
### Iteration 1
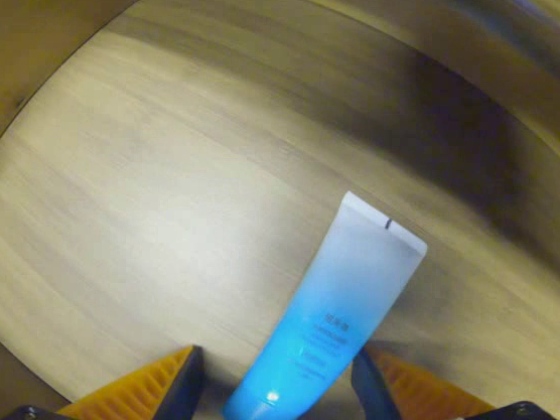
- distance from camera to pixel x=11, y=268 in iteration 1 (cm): 15

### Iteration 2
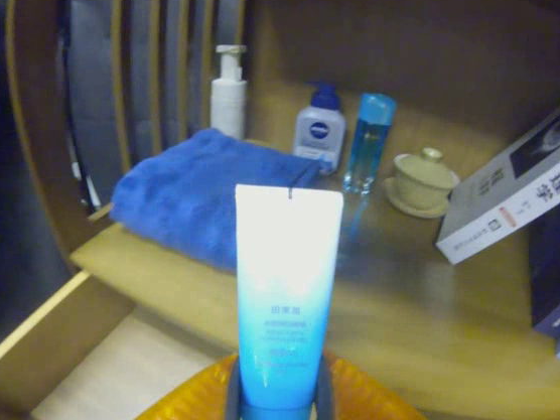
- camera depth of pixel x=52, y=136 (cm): 21
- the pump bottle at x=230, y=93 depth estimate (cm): 36
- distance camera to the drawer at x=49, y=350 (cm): 23

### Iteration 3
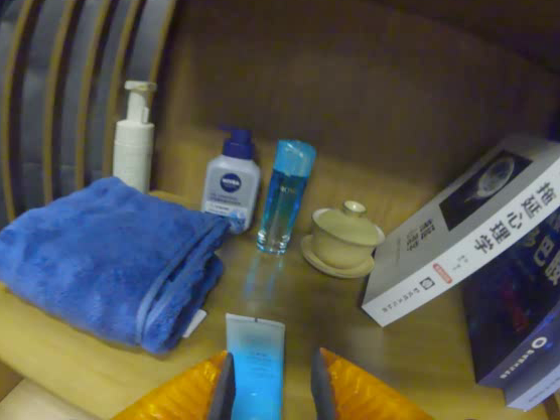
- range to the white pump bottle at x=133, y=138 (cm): 32

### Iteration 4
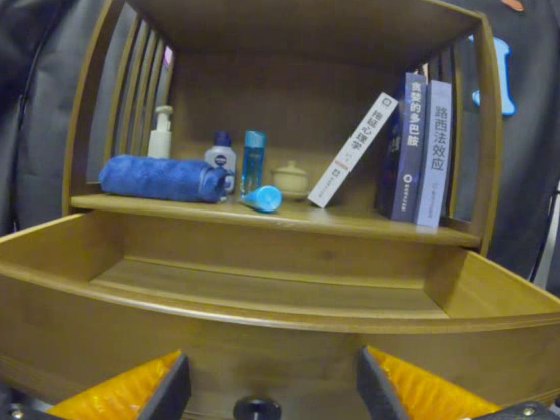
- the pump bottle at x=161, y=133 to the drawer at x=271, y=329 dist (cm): 54
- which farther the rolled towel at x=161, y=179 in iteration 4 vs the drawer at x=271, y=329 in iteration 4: rolled towel
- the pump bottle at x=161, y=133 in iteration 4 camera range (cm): 57
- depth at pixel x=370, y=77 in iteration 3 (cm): 33
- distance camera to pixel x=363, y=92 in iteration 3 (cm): 34
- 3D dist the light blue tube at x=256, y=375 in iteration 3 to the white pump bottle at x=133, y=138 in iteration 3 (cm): 29
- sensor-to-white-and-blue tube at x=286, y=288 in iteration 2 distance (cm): 10
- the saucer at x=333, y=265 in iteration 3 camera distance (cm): 32
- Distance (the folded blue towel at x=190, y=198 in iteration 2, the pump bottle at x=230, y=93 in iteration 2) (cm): 19
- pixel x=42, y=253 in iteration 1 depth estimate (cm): 15
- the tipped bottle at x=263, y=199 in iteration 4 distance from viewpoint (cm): 39
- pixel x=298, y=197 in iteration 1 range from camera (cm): 15
